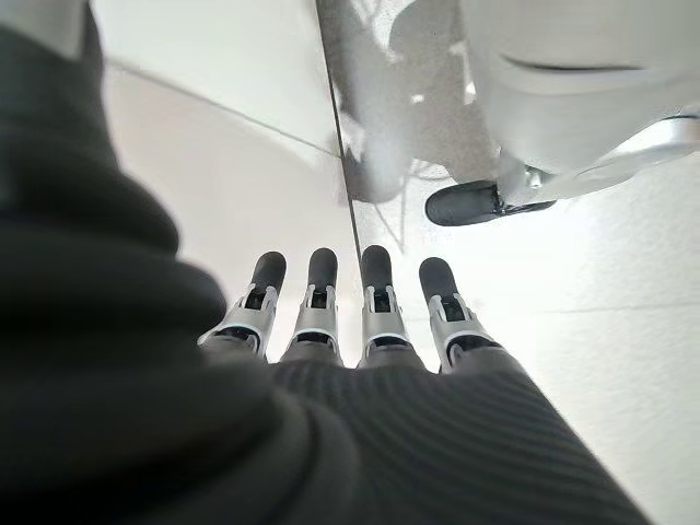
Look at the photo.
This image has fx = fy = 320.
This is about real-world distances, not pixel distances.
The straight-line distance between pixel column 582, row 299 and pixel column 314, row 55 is 526 millimeters.
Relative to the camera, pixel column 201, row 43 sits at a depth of 243 millimeters.
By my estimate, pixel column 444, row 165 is 525 millimeters from the camera.
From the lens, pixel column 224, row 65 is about 266 millimeters away.
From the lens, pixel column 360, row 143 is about 564 millimeters away.
